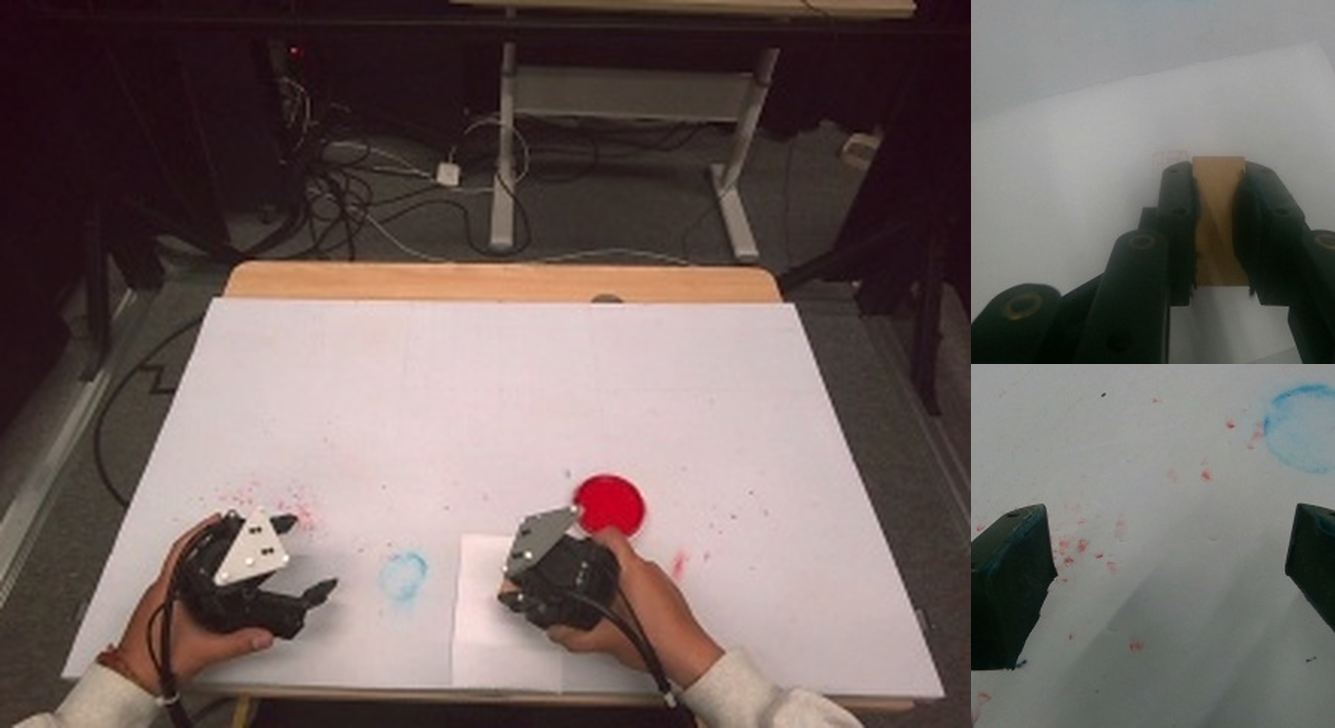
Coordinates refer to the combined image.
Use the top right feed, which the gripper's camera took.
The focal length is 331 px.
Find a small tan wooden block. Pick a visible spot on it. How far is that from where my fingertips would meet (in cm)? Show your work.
Where the fingertips would meet: at (1214, 201), depth ≈ 11.2 cm
Small tan wooden block: at (1217, 220), depth ≈ 9.2 cm
Ahead = object depth − fingertip depth = 9.2 − 11.2 = -2.0 cm
Right of the fingertips ≈ -0.1 cm
Down from the fingertips ≈ 0.4 cm
Total distance = √(ahead² + right² + down²) = √((-2.0)² + (-0.1)² + 0.4²) = 2.0 cm
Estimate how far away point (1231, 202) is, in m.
0.09
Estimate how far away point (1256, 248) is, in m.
0.08
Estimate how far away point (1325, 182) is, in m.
0.12
